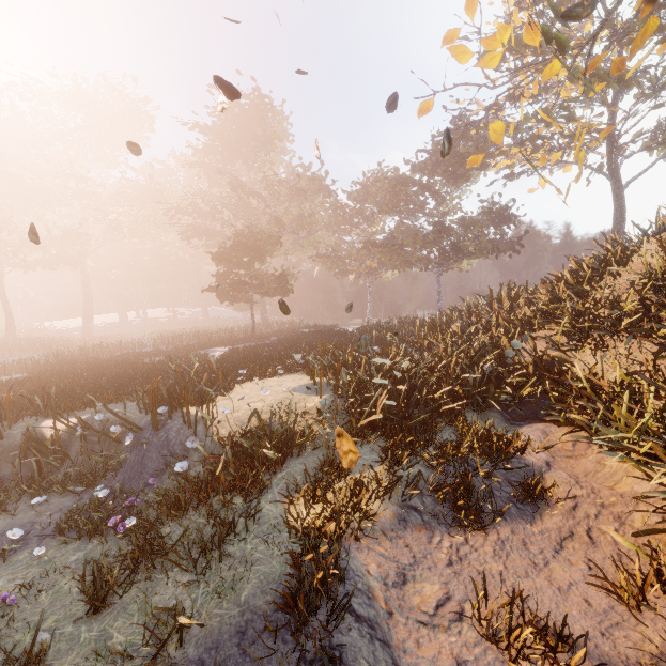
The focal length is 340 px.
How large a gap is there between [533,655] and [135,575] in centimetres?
476

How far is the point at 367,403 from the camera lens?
29.9 ft

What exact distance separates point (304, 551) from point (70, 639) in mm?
2792

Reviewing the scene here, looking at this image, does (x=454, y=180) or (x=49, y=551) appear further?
(x=454, y=180)

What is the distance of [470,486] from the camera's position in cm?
587

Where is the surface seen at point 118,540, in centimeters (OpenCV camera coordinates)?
(-358, 345, 577)

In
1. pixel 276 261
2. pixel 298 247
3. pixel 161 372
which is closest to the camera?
pixel 161 372

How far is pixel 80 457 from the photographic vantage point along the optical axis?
8.29 meters

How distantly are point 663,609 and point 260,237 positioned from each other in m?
27.7

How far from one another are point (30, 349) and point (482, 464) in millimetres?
45592

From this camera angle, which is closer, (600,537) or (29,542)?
(600,537)

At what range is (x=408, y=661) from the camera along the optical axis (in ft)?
11.5

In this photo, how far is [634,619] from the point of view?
3659 millimetres

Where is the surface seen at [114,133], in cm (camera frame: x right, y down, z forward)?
(-3122, -2870, 4924)

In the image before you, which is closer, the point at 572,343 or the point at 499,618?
the point at 499,618

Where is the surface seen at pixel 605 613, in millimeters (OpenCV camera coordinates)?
(3086, 3164, 3851)

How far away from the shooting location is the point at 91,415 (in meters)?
9.81

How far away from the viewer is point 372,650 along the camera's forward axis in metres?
3.36

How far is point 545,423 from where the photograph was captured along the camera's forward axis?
26.9 feet

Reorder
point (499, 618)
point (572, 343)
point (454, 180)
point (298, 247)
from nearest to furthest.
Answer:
point (499, 618), point (572, 343), point (454, 180), point (298, 247)

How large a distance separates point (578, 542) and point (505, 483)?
1.25 m

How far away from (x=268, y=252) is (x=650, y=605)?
84.0ft

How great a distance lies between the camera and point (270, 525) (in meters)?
5.16
